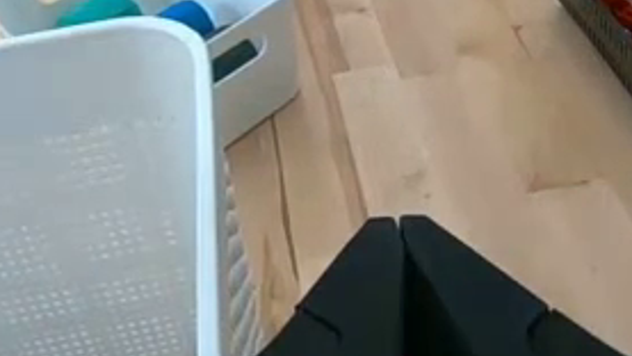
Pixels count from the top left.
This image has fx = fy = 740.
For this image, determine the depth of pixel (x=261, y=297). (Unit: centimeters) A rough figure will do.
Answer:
~38 centimeters.
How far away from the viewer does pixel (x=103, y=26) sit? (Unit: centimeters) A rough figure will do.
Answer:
~17 centimeters.
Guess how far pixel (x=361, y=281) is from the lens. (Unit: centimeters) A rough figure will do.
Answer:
~8 centimeters.
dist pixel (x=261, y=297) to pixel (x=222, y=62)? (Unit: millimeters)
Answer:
~143 millimeters.
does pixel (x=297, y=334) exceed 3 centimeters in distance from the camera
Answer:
Yes.
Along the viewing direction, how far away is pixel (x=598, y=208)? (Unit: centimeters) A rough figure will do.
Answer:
~39 centimeters.
